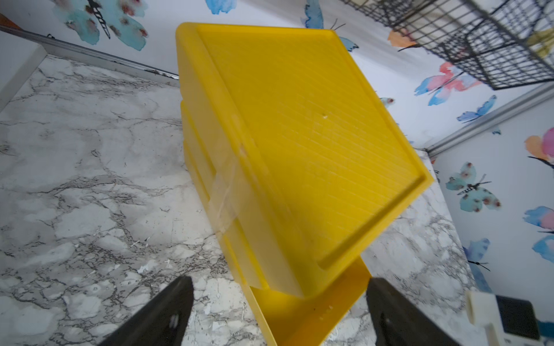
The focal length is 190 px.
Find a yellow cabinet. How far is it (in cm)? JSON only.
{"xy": [299, 135], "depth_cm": 15.0}
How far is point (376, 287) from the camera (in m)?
0.08
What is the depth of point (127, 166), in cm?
29.6
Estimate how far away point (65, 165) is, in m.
0.27
